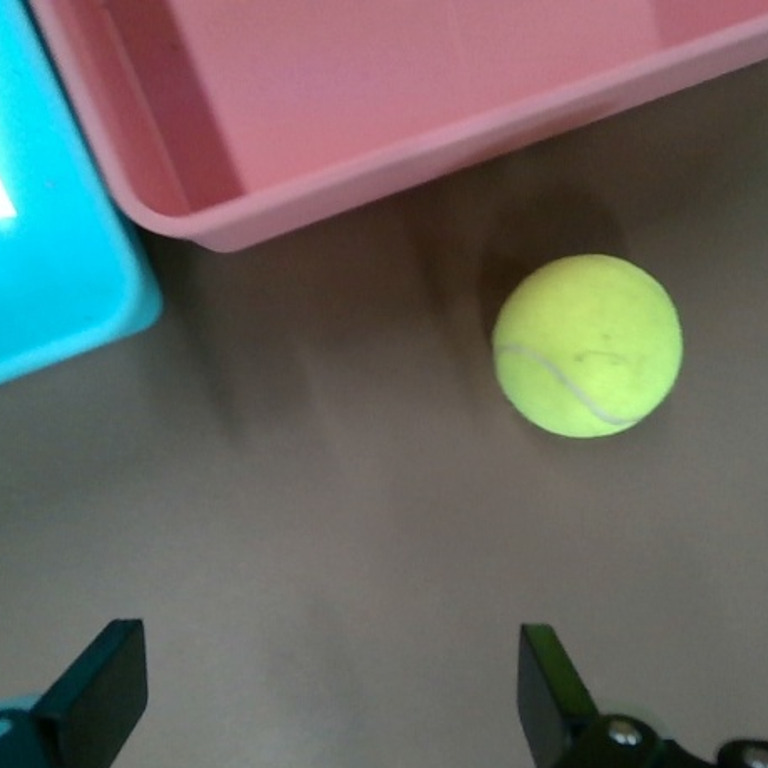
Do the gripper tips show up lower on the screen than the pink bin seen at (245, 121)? yes
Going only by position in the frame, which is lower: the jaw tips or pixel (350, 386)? the jaw tips
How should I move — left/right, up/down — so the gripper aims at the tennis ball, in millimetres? right 80, up 76
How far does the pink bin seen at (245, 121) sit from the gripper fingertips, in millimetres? 188
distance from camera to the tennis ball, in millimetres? 215
